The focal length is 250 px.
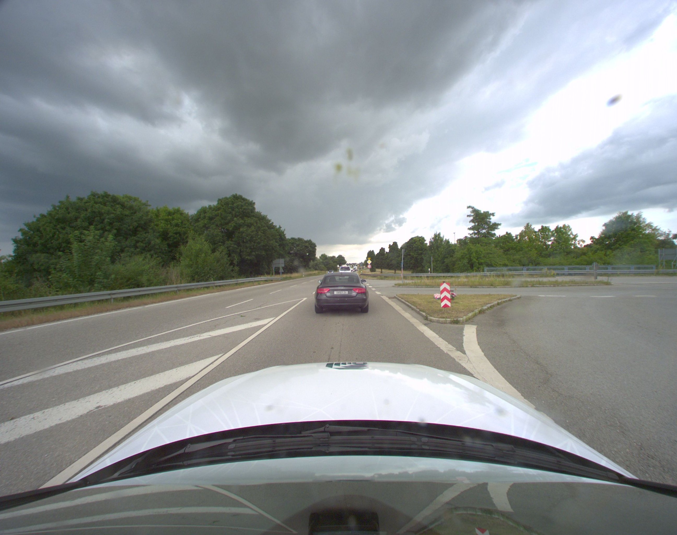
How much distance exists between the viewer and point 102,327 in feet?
22.6

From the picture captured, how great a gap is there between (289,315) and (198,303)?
20.3 feet

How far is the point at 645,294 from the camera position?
14.6m

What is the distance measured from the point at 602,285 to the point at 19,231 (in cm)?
4831

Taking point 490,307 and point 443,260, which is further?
point 443,260

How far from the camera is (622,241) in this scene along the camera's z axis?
3569 centimetres

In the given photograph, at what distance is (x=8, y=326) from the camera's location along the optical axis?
6844 mm

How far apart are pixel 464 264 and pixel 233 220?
3028cm

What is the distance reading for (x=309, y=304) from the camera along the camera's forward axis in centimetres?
1087

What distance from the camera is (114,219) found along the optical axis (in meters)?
24.9

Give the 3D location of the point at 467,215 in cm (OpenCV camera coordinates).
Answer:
(1856, -741, 3782)

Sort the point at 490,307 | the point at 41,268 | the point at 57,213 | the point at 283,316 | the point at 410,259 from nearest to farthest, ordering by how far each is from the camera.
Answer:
the point at 283,316, the point at 490,307, the point at 41,268, the point at 57,213, the point at 410,259

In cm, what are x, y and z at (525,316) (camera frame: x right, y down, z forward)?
(545, 150, 759)

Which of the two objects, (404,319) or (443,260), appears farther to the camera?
(443,260)

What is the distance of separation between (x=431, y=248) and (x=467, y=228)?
15720 mm

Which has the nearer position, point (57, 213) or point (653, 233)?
point (57, 213)

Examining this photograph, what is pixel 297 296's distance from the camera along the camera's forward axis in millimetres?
14368

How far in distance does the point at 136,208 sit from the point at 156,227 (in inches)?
266

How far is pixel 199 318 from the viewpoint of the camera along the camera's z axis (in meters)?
8.03

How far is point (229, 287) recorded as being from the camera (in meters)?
20.7

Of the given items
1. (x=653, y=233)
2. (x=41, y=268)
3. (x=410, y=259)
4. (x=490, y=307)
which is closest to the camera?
(x=490, y=307)

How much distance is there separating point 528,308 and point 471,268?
27117 millimetres

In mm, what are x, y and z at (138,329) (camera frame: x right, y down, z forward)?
(-5384, 1639, 6672)
